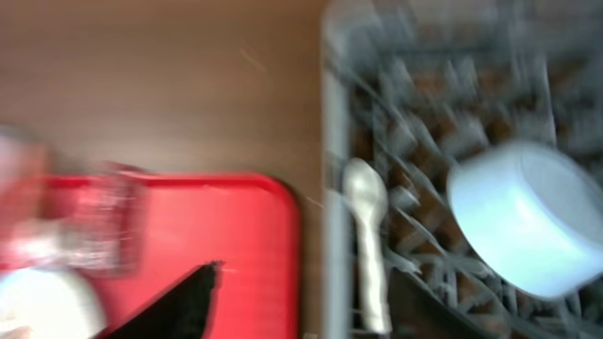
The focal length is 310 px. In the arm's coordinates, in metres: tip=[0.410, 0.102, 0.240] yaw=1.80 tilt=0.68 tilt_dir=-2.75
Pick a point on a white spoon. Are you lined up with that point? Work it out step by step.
White spoon: pixel (367, 236)
Going straight down, the gripper lands at: (328, 254)
Error right in the picture ≈ 0.040 m
Error up in the picture ≈ 0.018 m
Picture right, in the arm's axes = (cos(yaw), sin(yaw)) = (cos(1.80), sin(1.80)) = (-0.227, 0.974)
Picture up, in the arm's axes = (-sin(yaw), cos(yaw)) = (-0.974, -0.227)
Move = error right × picture right + error up × picture up = 0.040 × (-0.227, 0.974) + 0.018 × (-0.974, -0.227) = (-0.027, 0.035) m
Goal = tip + move = (0.410, 0.102) + (-0.027, 0.035) = (0.383, 0.137) m
Length of the move = √((-0.027)² + 0.035²) = 0.044 m
Lined up (within 0.02 m)? 0.044 ≥ 0.02, so no
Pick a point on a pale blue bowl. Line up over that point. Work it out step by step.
Pale blue bowl: pixel (518, 217)
Going straight down, the gripper lands at: (328, 254)
Error right in the picture ≈ 0.134 m
Error up in the picture ≈ 0.030 m
Picture right, in the arm's axes = (cos(yaw), sin(yaw)) = (cos(1.80), sin(1.80)) = (-0.227, 0.974)
Picture up, in the arm's axes = (-sin(yaw), cos(yaw)) = (-0.974, -0.227)
Move = error right × picture right + error up × picture up = 0.134 × (-0.227, 0.974) + 0.030 × (-0.974, -0.227) = (-0.060, 0.124) m
Goal = tip + move = (0.410, 0.102) + (-0.060, 0.124) = (0.350, 0.226) m
Length of the move = √((-0.060)² + 0.124²) = 0.138 m
Lined up to begin with (within 0.02 m)? 0.138 ≥ 0.02, so no
